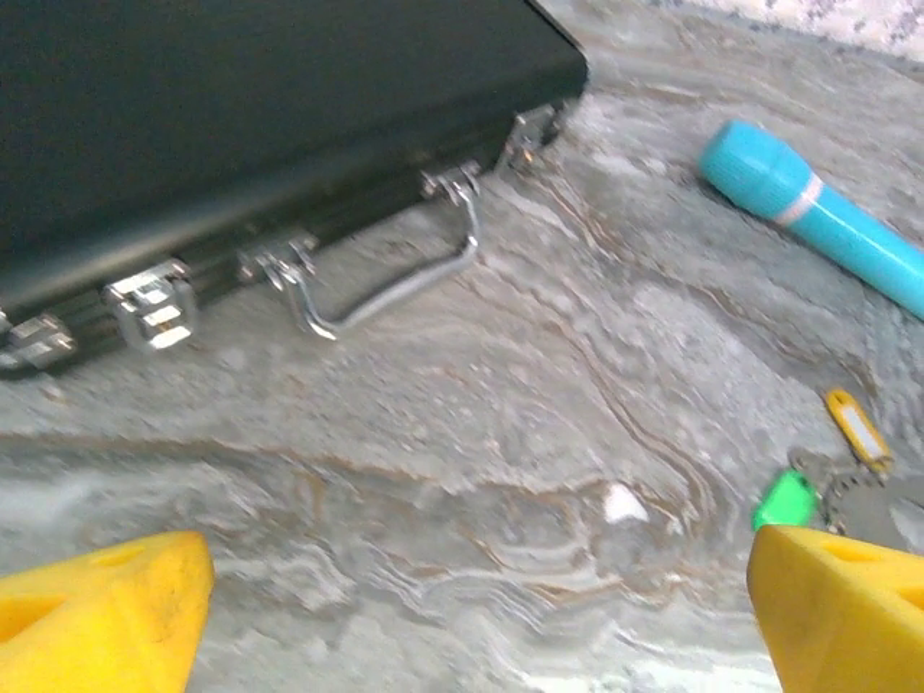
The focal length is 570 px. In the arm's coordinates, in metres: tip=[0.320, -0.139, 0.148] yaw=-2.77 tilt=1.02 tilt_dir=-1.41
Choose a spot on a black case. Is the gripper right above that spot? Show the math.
Black case: pixel (194, 145)
Spot straight below the gripper: (360, 624)
Error right in the image ~ -0.082 m
Error up in the image ~ 0.142 m
Image right, in the arm's axes = (cos(yaw), sin(yaw)) = (cos(-2.77), sin(-2.77)) = (-0.932, -0.363)
Image up, in the arm's axes = (-sin(yaw), cos(yaw)) = (0.363, -0.932)
Move = error right * image right + error up * image up = -0.082 * (-0.932, -0.363) + 0.142 * (0.363, -0.932) = (0.128, -0.103) m
Goal = tip + move = (0.320, -0.139) + (0.128, -0.103) = (0.448, -0.242) m
Distance to move = sqrt(0.128**2 + (-0.103)**2) = 0.164 m
Lined up (within 0.02 m)? 0.164 >= 0.02, so no
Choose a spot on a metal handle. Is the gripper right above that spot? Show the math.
Metal handle: pixel (456, 184)
Spot straight below the gripper: (360, 624)
Error right in the image ~ 0.022 m
Error up in the image ~ 0.189 m
Image right, in the arm's axes = (cos(yaw), sin(yaw)) = (cos(-2.77), sin(-2.77)) = (-0.932, -0.363)
Image up, in the arm's axes = (-sin(yaw), cos(yaw)) = (0.363, -0.932)
Move = error right * image right + error up * image up = 0.022 * (-0.932, -0.363) + 0.189 * (0.363, -0.932) = (0.048, -0.184) m
Goal = tip + move = (0.320, -0.139) + (0.048, -0.184) = (0.368, -0.323) m
Distance to move = sqrt(0.048**2 + (-0.184)**2) = 0.190 m
Lined up (within 0.02 m)? 0.190 >= 0.02, so no
